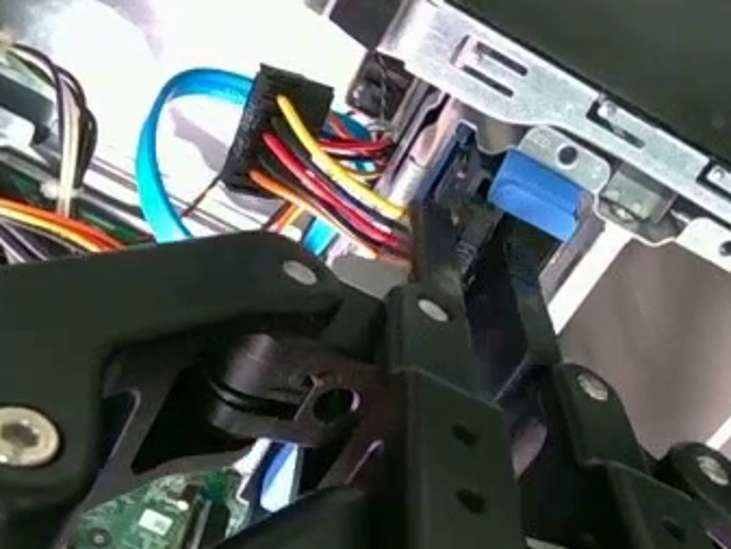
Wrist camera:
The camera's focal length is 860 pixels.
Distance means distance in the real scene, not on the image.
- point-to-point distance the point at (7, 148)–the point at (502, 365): 0.251 m.
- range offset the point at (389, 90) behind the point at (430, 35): 0.130 m.
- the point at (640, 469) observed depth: 0.109 m.
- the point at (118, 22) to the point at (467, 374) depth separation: 0.199 m.
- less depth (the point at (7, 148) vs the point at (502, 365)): The point at (502, 365).
